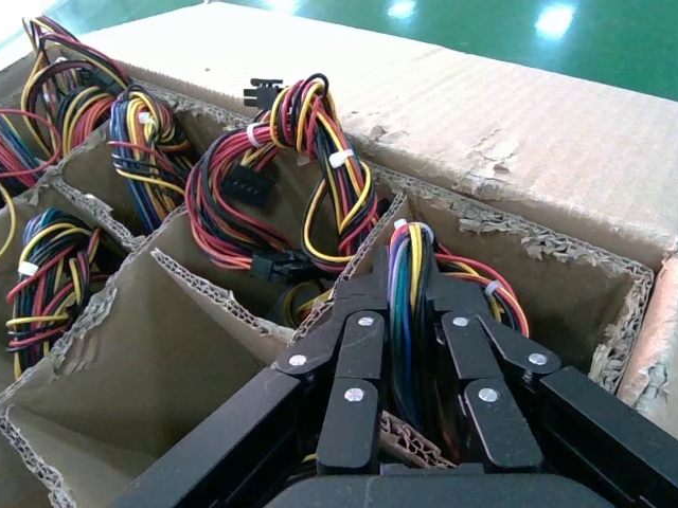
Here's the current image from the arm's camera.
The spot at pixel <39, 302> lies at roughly 8 inches from the camera.
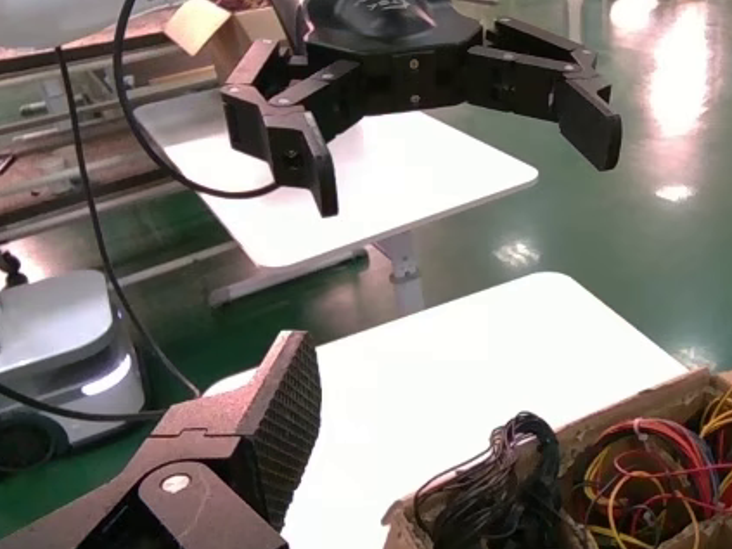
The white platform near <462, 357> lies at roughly 40 inches from the camera.
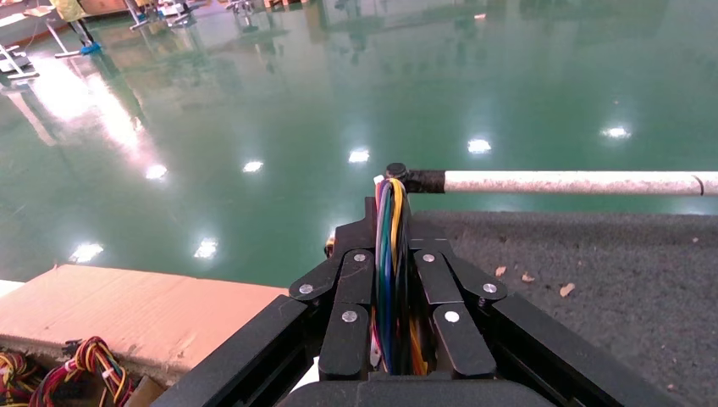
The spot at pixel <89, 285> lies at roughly 19 inches from the camera.
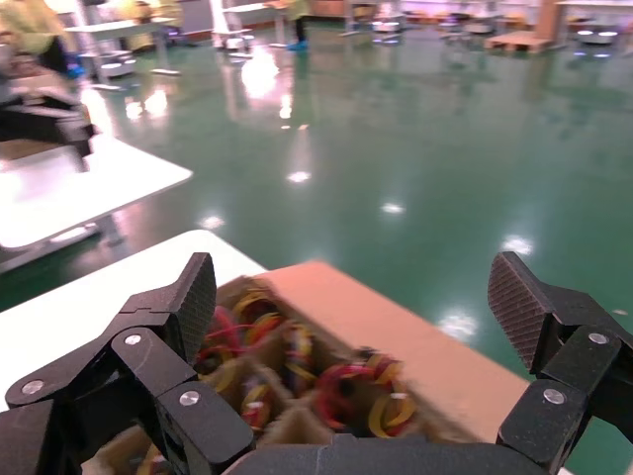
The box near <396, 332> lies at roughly 20 inches from the camera.
